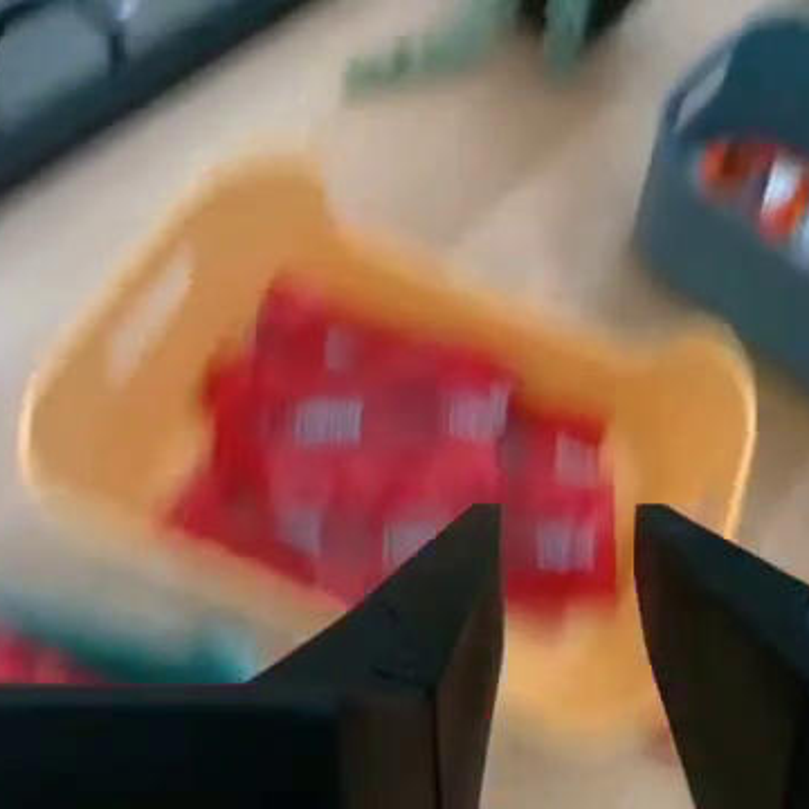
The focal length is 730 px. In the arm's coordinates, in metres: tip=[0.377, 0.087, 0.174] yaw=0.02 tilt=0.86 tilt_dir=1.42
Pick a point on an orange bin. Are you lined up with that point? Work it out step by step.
Orange bin: at (385, 450)
Going straight down, the gripper lands at: (451, 695)
Offset right in the picture ~ -0.031 m
Offset up in the picture ~ 0.086 m
Picture right, in the arm's axes = (cos(yaw), sin(yaw)) = (cos(0.02), sin(0.02)) = (1.000, 0.020)
Picture up, in the arm's axes = (-sin(yaw), cos(yaw)) = (-0.020, 1.000)
Move = offset right * picture right + offset up * picture up = -0.031 * (1.000, 0.020) + 0.086 * (-0.020, 1.000) = (-0.033, 0.085) m
New position = tip + move = (0.377, 0.087) + (-0.033, 0.085) = (0.344, 0.172) m
Length of the move = sqrt((-0.033)**2 + 0.085**2) = 0.091 m
Lined up (within 0.02 m)? 0.091 >= 0.02, so no
